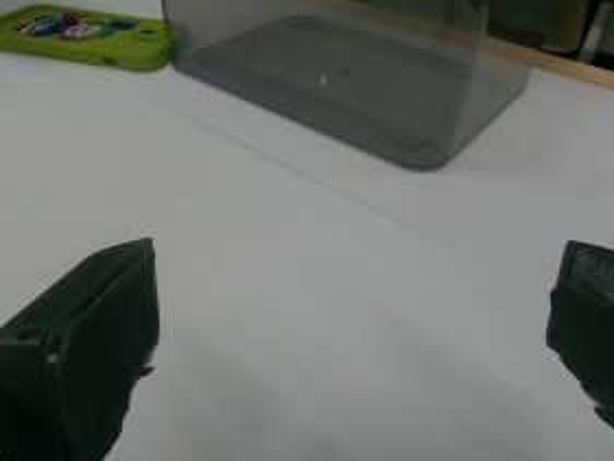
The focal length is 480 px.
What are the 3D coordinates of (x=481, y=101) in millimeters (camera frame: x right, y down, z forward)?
(100, -74, 273)

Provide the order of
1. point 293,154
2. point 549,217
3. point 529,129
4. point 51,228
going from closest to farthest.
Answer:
point 51,228, point 549,217, point 293,154, point 529,129

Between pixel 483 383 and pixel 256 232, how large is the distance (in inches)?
4.60

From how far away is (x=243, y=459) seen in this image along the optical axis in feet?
0.483

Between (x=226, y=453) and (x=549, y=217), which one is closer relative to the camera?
(x=226, y=453)

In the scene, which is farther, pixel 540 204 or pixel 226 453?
pixel 540 204

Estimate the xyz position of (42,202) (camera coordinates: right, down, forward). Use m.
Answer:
(-0.132, -0.014, 0.235)

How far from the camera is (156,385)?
0.540ft

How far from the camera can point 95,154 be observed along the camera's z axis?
268 mm

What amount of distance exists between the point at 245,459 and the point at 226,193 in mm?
136

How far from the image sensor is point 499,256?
219mm

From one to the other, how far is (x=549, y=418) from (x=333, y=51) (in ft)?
0.658

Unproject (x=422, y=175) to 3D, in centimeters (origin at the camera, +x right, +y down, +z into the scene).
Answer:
(6.4, -3.0, 26.5)

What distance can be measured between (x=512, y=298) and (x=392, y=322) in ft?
0.180

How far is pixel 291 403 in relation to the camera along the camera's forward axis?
0.532ft

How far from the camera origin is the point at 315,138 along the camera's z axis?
28.9 cm

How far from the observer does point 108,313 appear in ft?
0.239

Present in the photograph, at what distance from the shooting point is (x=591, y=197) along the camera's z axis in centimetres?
25.7

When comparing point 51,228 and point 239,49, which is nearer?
point 51,228

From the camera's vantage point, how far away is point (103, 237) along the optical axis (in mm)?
219

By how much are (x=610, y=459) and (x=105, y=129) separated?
11.53 inches

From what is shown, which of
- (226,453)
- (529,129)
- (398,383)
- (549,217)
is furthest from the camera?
(529,129)

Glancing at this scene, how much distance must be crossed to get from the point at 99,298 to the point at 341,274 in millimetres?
145
